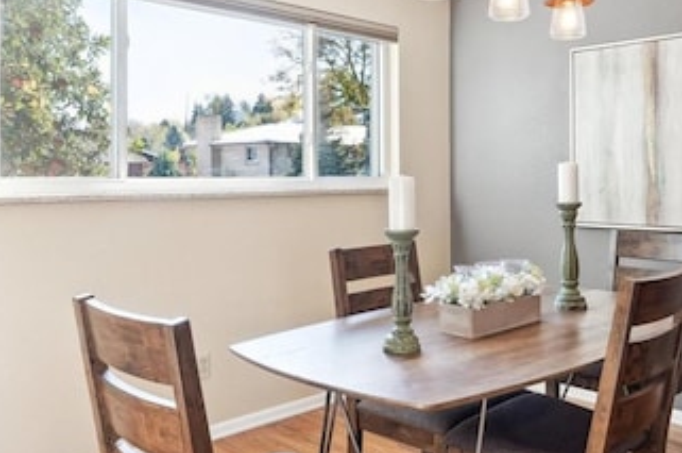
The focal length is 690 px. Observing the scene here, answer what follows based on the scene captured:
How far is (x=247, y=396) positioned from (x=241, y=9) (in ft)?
6.08

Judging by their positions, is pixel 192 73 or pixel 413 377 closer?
pixel 413 377

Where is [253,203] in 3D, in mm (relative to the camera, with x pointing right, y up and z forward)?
(-415, 122, 3411)

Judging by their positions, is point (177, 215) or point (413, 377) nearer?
point (413, 377)

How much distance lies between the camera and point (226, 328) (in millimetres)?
3337

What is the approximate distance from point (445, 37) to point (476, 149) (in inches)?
29.6

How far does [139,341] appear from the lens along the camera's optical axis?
1282mm

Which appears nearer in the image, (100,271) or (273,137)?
(100,271)

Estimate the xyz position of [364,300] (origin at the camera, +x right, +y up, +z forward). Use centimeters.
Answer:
(9, -27, 256)

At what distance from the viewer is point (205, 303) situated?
3.25m

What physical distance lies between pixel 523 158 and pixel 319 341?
231 cm

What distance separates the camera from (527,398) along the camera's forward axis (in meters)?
2.22

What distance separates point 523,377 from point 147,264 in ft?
6.32

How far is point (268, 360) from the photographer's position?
1.76m

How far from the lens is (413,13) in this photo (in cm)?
405

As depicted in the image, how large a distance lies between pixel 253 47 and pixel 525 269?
6.22 feet

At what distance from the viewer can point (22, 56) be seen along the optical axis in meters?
2.77

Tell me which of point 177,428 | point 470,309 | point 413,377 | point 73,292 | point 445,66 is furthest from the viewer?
point 445,66

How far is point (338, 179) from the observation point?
3838mm

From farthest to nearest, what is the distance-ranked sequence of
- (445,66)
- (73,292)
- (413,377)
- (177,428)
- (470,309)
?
(445,66), (73,292), (470,309), (413,377), (177,428)

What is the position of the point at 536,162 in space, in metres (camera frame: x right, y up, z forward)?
(1.11, 0.36, 3.82)

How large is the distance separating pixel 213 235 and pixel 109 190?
513 mm

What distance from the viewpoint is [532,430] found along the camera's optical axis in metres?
1.97
